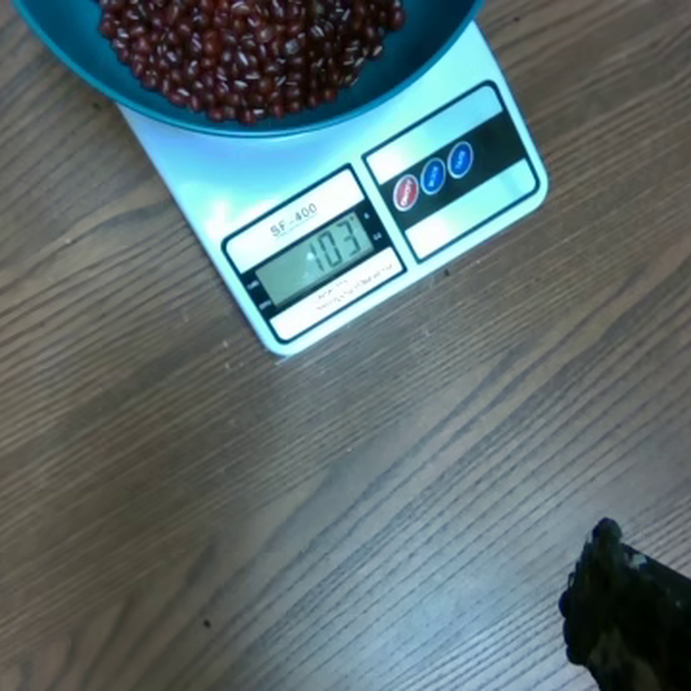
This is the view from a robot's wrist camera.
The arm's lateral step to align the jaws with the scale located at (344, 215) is 2.6 cm right.
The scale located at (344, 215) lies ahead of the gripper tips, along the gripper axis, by 20.8 cm.
